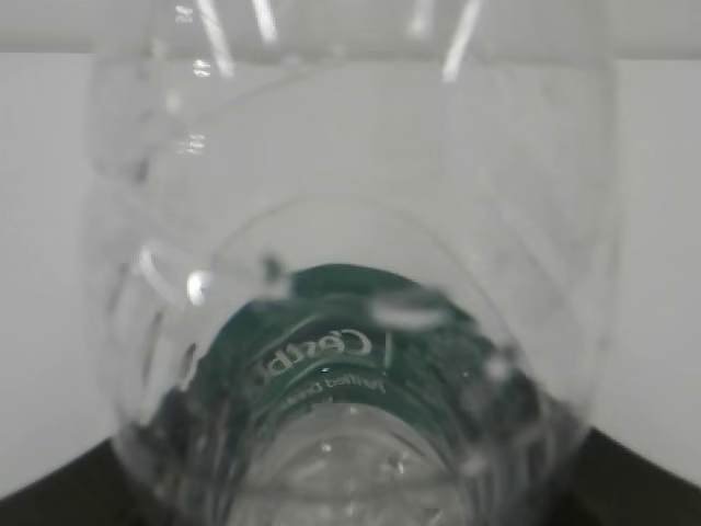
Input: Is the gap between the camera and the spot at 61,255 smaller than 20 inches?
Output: Yes.
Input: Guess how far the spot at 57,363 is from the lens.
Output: The camera depth at the spot at 57,363 is 8.1 inches.
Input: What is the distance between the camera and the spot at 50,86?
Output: Seen from the camera, the spot at 50,86 lies at a depth of 15.1 inches.
